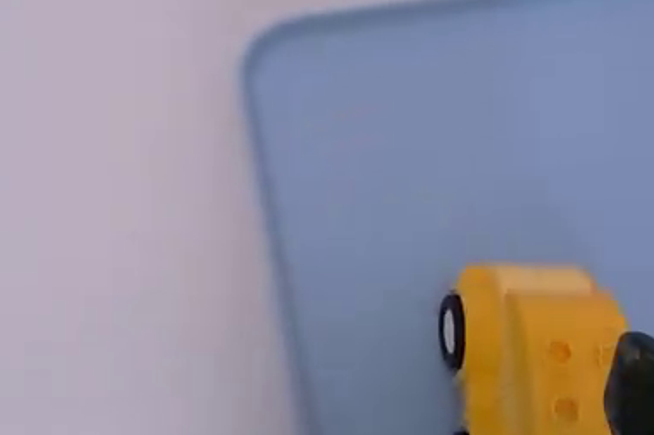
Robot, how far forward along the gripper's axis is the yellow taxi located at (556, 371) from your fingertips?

Roughly 8.1 centimetres

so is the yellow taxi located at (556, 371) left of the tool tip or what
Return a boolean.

False

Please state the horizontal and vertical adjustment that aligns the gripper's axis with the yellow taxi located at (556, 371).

8.4 centimetres right; 8.2 centimetres down

